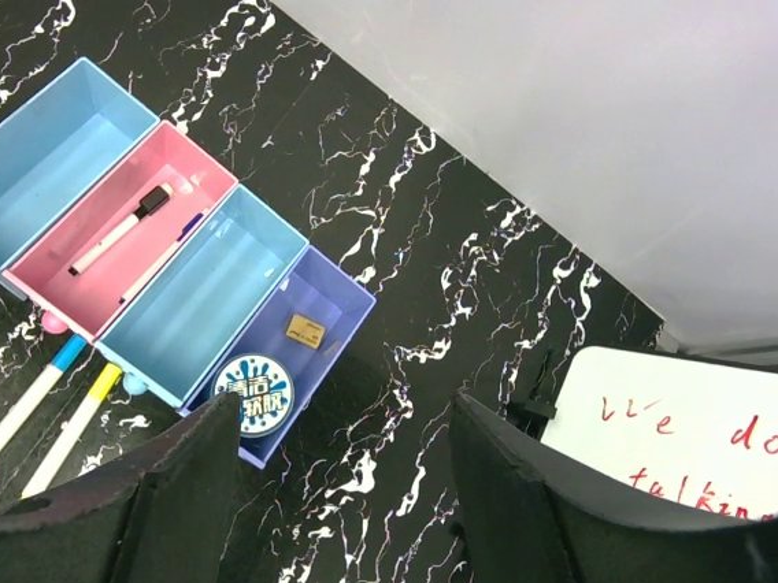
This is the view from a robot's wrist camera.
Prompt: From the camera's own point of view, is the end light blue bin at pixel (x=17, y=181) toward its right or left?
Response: left

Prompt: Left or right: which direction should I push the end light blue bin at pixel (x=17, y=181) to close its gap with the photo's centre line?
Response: right

